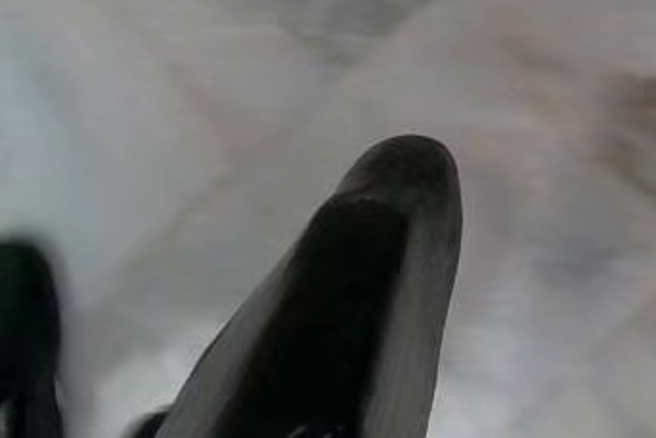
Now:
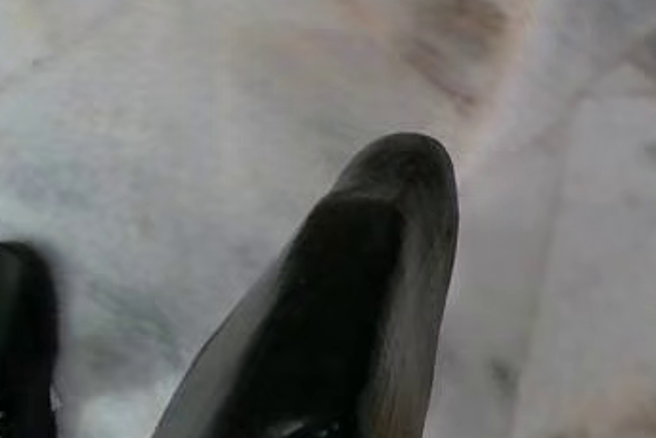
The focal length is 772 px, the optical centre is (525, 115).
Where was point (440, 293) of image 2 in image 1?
on the gripper
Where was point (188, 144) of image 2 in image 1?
hidden
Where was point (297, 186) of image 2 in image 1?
[499, 296]
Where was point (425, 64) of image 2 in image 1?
[620, 161]
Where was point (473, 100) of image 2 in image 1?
out of view
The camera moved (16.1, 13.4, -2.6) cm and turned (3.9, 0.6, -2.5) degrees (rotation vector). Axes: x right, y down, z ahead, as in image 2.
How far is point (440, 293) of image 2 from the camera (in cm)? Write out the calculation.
In image 1: it moves with the camera, so can't triangulate
Depth ≈ 9.2 cm
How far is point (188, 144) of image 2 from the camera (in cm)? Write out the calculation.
In image 1: hidden, so can't triangulate
Depth ≈ 66.3 cm
